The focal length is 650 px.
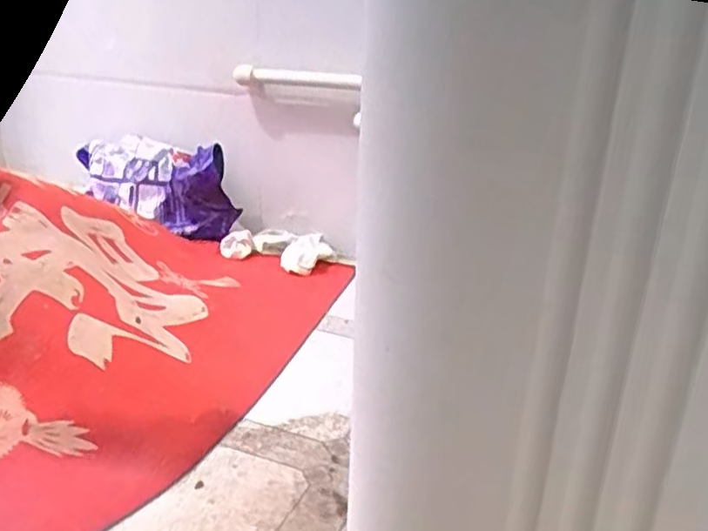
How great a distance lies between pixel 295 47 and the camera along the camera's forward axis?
1163mm

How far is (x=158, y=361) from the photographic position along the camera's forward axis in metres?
0.78

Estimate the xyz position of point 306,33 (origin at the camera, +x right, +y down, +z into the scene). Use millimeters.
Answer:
(-84, -405, 1125)

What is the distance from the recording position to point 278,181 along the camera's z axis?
132.4cm

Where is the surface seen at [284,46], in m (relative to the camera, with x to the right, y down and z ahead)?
(-0.129, -0.403, 1.189)

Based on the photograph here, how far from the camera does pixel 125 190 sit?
1348 millimetres

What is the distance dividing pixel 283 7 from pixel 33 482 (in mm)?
861

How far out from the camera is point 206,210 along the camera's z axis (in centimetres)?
130.3

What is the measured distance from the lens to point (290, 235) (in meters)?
1.33

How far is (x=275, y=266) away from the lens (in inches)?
47.80

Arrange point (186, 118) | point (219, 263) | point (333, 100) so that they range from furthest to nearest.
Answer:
point (186, 118) → point (219, 263) → point (333, 100)

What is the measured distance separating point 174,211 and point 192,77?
289 millimetres

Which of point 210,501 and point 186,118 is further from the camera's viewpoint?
point 186,118

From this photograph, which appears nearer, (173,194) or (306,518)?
(306,518)

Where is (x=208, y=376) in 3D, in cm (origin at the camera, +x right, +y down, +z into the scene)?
(-18.1, 13.8, 80.3)

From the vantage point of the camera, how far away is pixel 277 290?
1.15m

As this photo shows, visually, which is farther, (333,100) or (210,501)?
(333,100)

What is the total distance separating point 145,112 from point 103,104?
0.11 m

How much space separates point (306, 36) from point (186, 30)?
1.141 ft

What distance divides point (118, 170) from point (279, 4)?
50.4 cm

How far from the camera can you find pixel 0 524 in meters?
0.61

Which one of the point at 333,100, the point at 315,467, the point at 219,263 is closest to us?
the point at 315,467

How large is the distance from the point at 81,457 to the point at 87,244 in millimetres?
328
